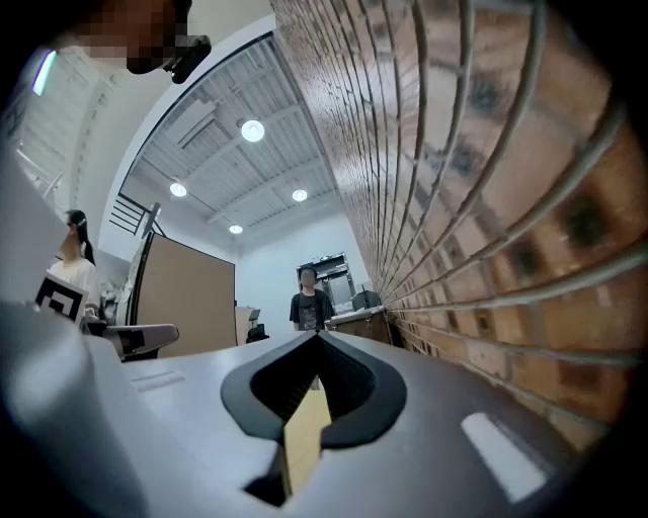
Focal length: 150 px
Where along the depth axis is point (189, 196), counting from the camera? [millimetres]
4070 mm
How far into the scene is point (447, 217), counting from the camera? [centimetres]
19.6 cm
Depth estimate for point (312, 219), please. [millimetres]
5648 mm
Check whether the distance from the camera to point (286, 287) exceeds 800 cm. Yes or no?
No
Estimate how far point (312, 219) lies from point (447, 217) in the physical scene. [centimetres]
565.5 cm
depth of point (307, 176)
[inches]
191.6 in
